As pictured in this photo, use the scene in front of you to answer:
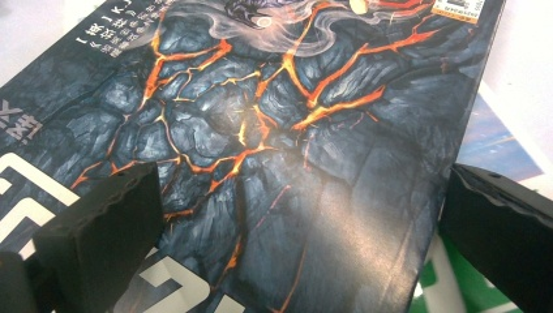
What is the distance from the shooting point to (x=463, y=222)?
0.245 feet

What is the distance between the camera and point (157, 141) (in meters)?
0.101

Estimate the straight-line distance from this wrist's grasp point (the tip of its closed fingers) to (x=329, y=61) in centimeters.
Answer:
4.6

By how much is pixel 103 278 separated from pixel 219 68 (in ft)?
0.285

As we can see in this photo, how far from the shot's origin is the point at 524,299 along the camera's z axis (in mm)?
62

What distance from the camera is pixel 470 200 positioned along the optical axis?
0.072 metres

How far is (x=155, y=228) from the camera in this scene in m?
0.080

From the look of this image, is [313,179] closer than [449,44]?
Yes

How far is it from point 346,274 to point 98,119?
0.104 metres

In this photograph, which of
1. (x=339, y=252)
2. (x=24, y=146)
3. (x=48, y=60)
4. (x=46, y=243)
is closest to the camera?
(x=46, y=243)

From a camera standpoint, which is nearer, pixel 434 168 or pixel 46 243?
pixel 46 243

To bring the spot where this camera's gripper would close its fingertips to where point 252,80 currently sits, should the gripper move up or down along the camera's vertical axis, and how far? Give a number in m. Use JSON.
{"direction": "up", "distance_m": 0.037}

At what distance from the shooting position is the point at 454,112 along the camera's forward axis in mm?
96

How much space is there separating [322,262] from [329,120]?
4.7 centimetres

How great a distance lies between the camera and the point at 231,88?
0.111m

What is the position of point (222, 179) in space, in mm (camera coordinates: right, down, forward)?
(-17, 8, 92)

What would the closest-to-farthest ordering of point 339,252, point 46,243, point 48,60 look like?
point 46,243, point 339,252, point 48,60

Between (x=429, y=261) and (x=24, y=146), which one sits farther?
(x=24, y=146)

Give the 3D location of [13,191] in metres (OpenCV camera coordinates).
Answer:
(-0.090, 0.012, 0.097)

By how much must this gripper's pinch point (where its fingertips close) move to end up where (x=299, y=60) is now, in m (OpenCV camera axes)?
(0.001, -0.046, 0.004)

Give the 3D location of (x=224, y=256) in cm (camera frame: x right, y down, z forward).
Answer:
(-1.5, 2.9, 8.1)

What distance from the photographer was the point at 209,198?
9.0 cm

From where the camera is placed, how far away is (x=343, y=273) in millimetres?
76

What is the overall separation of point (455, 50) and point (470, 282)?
8.5 cm

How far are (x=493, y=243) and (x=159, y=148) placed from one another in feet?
0.332

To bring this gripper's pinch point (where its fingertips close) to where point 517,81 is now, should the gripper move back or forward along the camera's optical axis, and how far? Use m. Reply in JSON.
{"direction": "forward", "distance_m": 0.026}

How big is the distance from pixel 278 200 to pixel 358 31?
0.278 ft
